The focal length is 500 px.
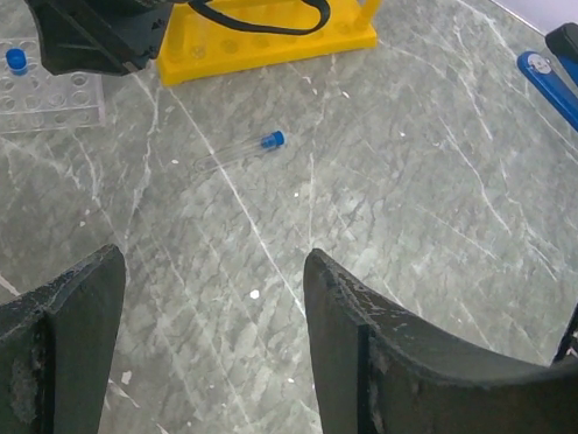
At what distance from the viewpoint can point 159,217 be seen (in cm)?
39.8

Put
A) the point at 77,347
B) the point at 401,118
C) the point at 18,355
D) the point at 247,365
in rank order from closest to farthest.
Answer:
the point at 18,355, the point at 77,347, the point at 247,365, the point at 401,118

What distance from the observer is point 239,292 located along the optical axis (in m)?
0.39

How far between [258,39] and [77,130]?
7.67 inches

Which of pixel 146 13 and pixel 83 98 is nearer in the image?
pixel 146 13

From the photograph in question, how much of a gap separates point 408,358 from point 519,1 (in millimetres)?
689

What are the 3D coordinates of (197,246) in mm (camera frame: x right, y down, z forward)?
(-73, 23, 397)

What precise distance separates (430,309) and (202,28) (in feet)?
1.02

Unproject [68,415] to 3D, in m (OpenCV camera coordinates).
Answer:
(-0.043, 0.039, 0.096)

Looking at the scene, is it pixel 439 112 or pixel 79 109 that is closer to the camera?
pixel 79 109

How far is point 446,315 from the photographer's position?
0.43m

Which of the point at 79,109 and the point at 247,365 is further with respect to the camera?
the point at 79,109

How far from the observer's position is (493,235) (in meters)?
0.48

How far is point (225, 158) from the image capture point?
437 millimetres

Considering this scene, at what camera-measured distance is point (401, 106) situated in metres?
0.52

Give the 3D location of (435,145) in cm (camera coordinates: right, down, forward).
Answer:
(14.1, -7.1, 50.7)

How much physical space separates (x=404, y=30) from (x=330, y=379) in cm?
52.9

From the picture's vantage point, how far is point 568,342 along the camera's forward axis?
453mm

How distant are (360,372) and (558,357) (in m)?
0.43

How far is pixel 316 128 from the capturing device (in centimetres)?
47.7

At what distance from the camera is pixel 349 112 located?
1.627ft

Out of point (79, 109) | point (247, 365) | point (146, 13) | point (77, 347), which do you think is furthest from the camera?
point (79, 109)

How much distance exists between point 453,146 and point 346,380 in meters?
0.45
